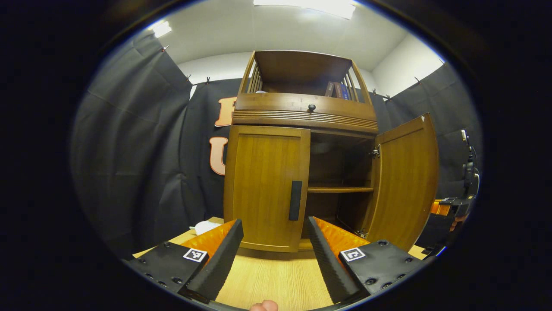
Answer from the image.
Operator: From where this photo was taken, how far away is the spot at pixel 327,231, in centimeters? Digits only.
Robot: 10.8
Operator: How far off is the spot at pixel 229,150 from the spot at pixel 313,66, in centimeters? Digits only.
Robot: 77.7
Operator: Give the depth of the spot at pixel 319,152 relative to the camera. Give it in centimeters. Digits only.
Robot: 79.5
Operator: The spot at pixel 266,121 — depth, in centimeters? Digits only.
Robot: 46.8
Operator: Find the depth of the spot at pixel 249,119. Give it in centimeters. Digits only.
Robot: 47.3
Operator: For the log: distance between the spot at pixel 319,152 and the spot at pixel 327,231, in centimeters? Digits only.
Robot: 73.0
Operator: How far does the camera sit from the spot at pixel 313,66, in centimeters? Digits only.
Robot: 66.8
